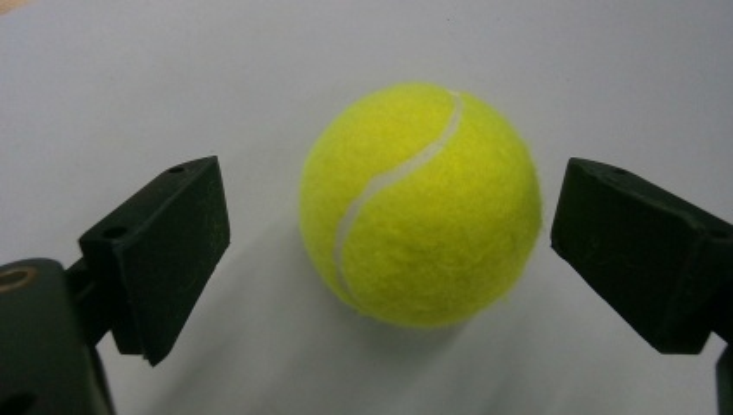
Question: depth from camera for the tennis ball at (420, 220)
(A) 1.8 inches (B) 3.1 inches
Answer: B

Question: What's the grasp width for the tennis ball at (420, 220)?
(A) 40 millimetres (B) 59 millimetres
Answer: B

